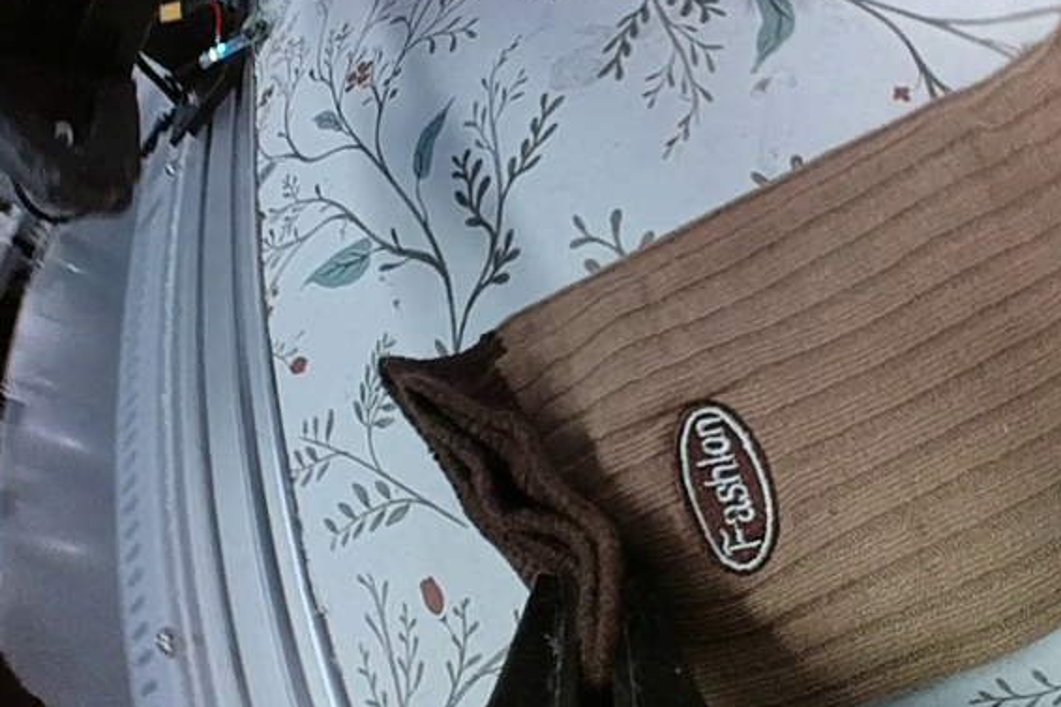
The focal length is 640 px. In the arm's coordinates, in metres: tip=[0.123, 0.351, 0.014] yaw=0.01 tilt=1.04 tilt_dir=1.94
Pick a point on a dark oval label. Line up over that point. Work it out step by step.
Dark oval label: at (724, 469)
Going straight down, the gripper lands at: (620, 596)
Gap right in the image ≈ 0.022 m
Gap up in the image ≈ 0.018 m
Image right, in the arm's axes = (cos(yaw), sin(yaw)) = (cos(0.01), sin(0.01)) = (1.000, 0.010)
Image up, in the arm's axes = (-sin(yaw), cos(yaw)) = (-0.010, 1.000)
Move = gap right × image right + gap up × image up = 0.022 × (1.000, 0.010) + 0.018 × (-0.010, 1.000) = (0.022, 0.018) m
Goal = tip + move = (0.123, 0.351) + (0.022, 0.018) = (0.145, 0.369) m
Distance to move = √(0.022² + 0.018²) = 0.028 m
Already lined up (within 0.02 m)? 0.028 ≥ 0.02, so no
